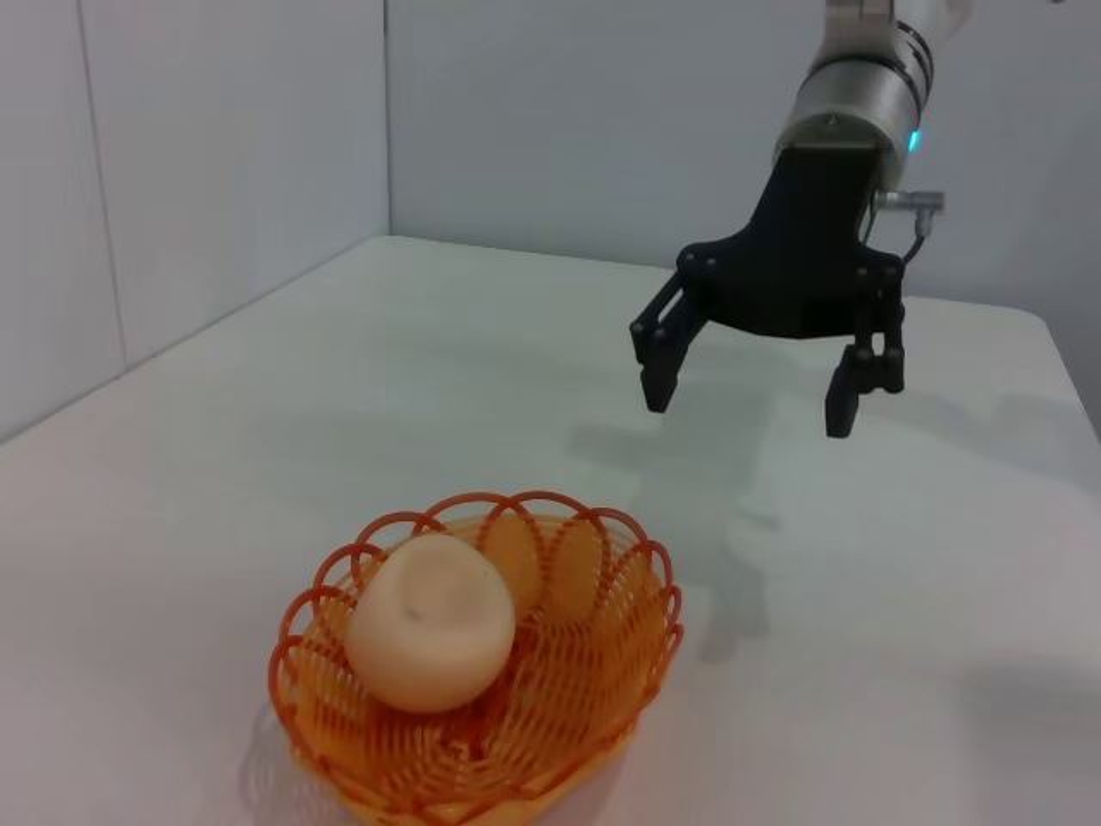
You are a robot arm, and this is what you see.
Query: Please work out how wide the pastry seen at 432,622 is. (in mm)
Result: 55 mm.
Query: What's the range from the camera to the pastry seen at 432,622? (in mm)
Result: 352 mm.
